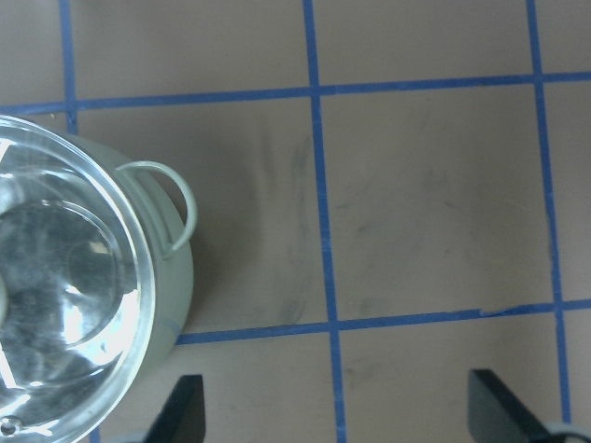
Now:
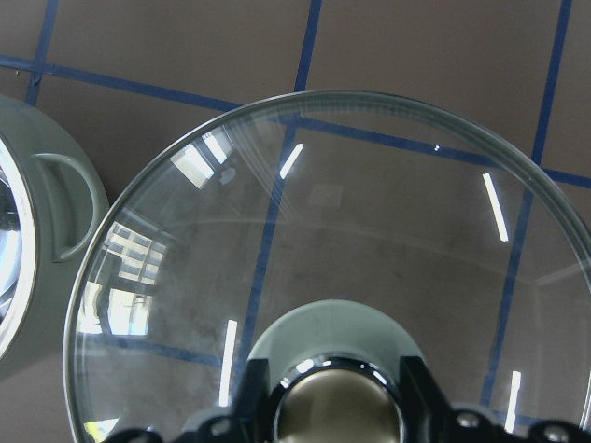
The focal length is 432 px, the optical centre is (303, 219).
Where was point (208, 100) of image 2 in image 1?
[235, 93]
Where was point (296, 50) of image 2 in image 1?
[301, 27]
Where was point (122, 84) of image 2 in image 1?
[153, 100]
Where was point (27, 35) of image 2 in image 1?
[52, 79]
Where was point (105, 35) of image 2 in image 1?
[125, 60]
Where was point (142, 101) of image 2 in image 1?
[175, 110]
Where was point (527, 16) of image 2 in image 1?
out of view
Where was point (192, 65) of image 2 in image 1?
[211, 65]
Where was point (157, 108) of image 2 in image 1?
[190, 113]
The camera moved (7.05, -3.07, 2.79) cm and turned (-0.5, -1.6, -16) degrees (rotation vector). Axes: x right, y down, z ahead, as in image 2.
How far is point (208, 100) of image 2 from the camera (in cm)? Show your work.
Same point in image 1: (235, 93)
Lens distortion: small
Corrected for the turn = (235, 93) rotated by (0.5, 1.6, 16) degrees = (285, 77)
Shift in x = 285 - 208 = 77 px
Pixels from centre = 285 - 303 = -18 px
Depth = (focal length * move right - pixels from centre * move ahead) / shift = (432 * 7.05 - (-18) * 2.79) / 77 = (3045.6 - (-50.22)) / 77 = 3095.82 / 77 = 40.2 cm
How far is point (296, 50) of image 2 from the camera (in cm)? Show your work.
Same point in image 1: (301, 27)
Lens distortion: small
Corrected for the turn = (301, 27) rotated by (0.5, 1.6, 16) degrees = (367, 31)
Shift in x = 367 - 296 = 71 px
Pixels from centre = 367 - 303 = 64 px
Depth = (focal length * move right - pixels from centre * move ahead) / shift = (432 * 7.05 - 64 * 2.79) / 71 = (3045.6 - 178.56) / 71 = 2867.04 / 71 = 40.4 cm
